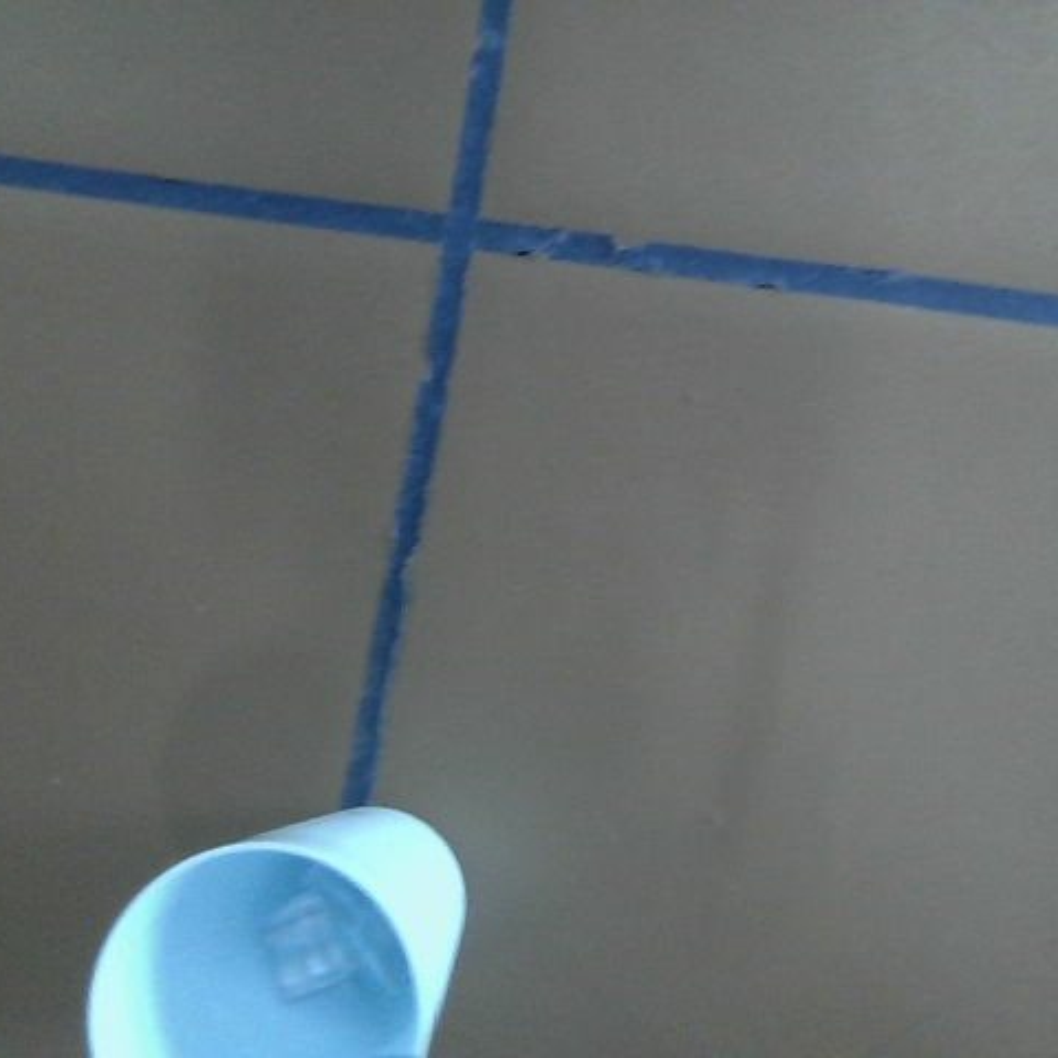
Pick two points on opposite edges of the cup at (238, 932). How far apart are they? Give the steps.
True span ~ 8.4 cm
Edges: (111, 932), (459, 932)
Span in pixels = 459 - 111 = 348 px
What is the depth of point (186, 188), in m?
0.32
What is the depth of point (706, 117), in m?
0.31
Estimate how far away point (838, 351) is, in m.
0.31
